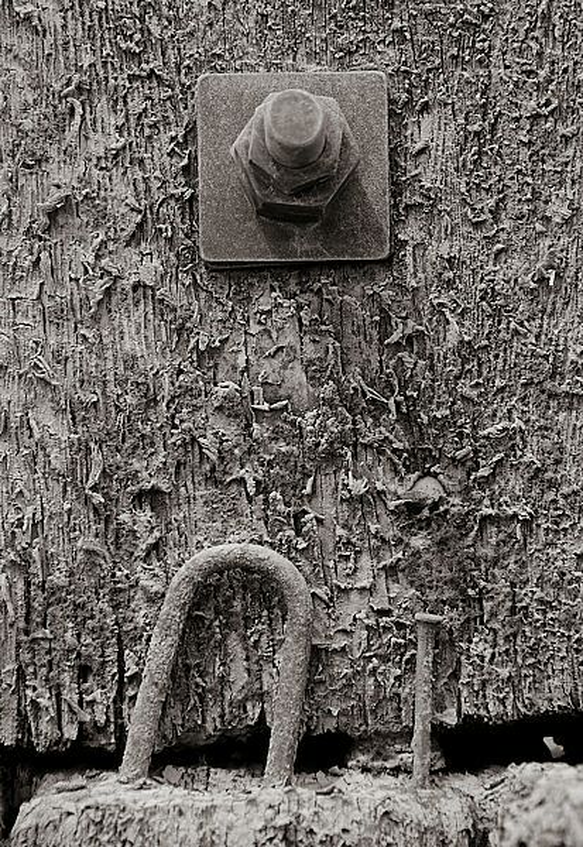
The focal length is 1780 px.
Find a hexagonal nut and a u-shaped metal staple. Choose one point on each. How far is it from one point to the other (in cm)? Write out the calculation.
Hexagonal nut: at (290, 181), depth: about 45.6 cm
U-shaped metal staple: at (174, 637), depth: about 45.6 cm
Gap in the image plane: about 12.1 cm
Depth gap = 45.6 - 45.6 = 0.0 cm
Total distance = sqrt(gap in the image plane^2 + depth gap^2) = sqrt(12.1^2 + 0.0^2) = 12.1 cm
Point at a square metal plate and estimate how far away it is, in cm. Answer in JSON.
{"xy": [283, 237], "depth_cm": 47.3}
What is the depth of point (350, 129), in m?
0.47
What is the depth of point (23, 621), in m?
0.47
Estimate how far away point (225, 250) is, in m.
0.47
